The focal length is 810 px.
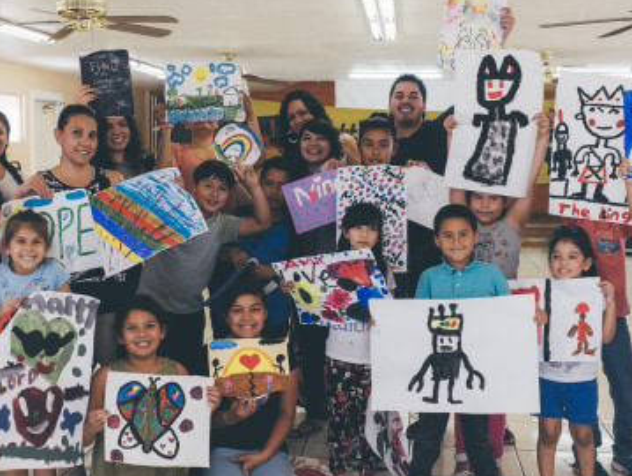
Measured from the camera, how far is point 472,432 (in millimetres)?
3195

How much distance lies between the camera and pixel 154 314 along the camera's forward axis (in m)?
2.97

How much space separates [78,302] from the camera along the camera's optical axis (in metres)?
2.89

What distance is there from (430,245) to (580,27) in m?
5.67

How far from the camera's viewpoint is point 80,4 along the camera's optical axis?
5.78 meters

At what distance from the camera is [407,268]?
11.8 feet

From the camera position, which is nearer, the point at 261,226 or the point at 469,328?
the point at 469,328

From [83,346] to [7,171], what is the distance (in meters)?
1.07

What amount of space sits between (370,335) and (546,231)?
41.0ft

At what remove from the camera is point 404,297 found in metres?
3.65

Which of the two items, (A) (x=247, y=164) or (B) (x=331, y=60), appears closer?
(A) (x=247, y=164)

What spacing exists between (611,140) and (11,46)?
884 cm

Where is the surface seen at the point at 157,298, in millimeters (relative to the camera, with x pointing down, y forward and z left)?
(253, 3383, 659)

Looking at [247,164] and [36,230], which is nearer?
[36,230]

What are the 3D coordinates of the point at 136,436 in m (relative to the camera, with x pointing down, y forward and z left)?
(0.70, 2.88, 0.64)

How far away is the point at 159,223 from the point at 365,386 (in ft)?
3.44

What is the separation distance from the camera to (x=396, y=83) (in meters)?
3.94

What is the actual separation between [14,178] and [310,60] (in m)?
8.61

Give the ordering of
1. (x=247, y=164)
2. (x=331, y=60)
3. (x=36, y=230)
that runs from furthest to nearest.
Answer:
1. (x=331, y=60)
2. (x=247, y=164)
3. (x=36, y=230)

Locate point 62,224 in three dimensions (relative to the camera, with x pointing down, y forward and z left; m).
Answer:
(-0.05, 3.06, 0.95)

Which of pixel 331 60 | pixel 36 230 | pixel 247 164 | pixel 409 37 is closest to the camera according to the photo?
pixel 36 230

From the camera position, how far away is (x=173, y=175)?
10.5ft

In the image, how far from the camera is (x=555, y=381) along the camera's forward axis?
124 inches
